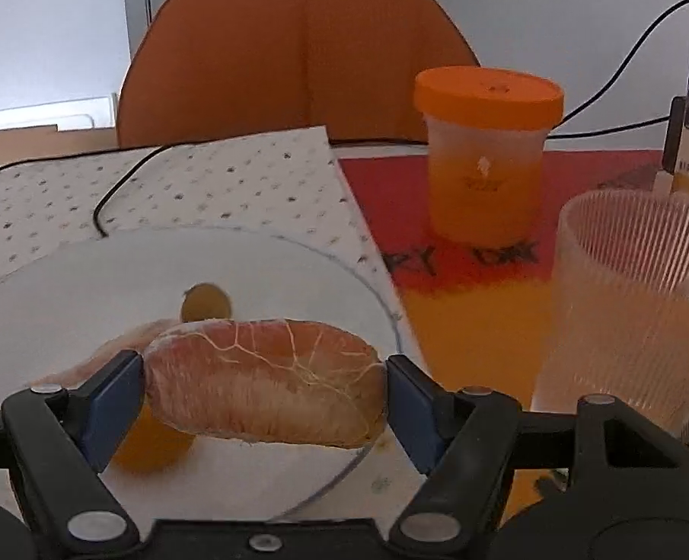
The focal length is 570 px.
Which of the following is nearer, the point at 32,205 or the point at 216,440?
the point at 216,440

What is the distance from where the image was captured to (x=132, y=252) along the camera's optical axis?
0.30 meters

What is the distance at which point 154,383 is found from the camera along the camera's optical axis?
0.417ft

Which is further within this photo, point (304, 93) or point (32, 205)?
point (304, 93)

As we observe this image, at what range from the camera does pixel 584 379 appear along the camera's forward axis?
195 millimetres

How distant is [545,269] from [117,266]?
0.27 meters

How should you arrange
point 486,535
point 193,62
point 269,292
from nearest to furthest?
point 486,535
point 269,292
point 193,62

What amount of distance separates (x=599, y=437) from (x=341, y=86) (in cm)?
70.5

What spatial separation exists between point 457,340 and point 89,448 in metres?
0.23

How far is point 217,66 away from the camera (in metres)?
0.67

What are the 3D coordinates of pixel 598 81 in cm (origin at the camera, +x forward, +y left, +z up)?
(87.1, -44.7, 32.5)

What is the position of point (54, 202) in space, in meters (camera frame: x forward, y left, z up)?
(0.426, 0.239, 0.062)

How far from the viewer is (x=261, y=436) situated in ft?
0.42

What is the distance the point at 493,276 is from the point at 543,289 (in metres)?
0.03

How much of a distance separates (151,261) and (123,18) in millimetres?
1501

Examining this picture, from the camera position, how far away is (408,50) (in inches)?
27.73

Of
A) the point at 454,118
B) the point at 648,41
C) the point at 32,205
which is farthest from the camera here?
the point at 648,41

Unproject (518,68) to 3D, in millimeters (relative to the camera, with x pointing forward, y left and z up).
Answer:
(1123, -384, 439)

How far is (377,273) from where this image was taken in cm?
33.9

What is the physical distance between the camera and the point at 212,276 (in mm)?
299

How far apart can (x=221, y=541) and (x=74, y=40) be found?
1782mm

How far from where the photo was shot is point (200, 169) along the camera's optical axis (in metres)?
0.47
